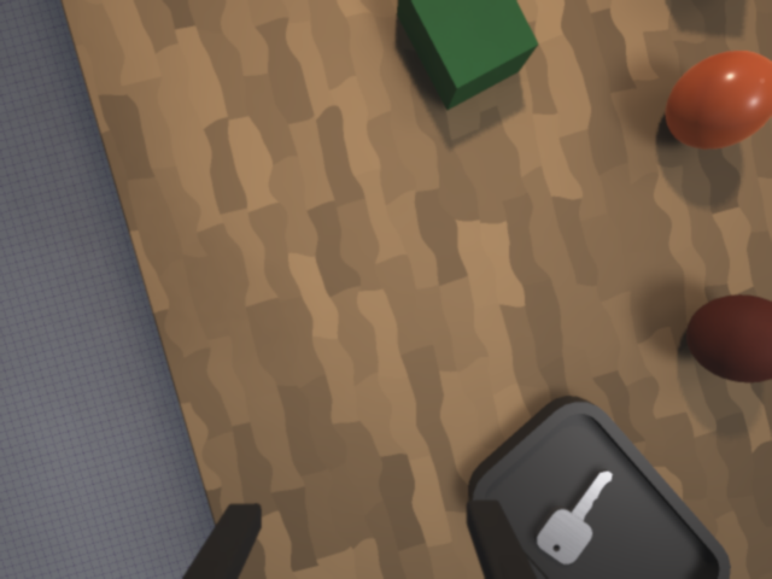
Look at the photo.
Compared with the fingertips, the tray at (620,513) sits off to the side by 13.4cm to the right.
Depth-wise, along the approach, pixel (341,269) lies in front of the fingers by 11.4cm.
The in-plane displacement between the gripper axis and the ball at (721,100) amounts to 15.4cm to the right and 13.6cm up.
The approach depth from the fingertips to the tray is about 11.1cm.
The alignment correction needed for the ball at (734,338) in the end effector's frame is 16.5cm to the right and 3.0cm up.
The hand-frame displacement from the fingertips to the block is 4.4cm to the right, 16.6cm up and 9.2cm forward.
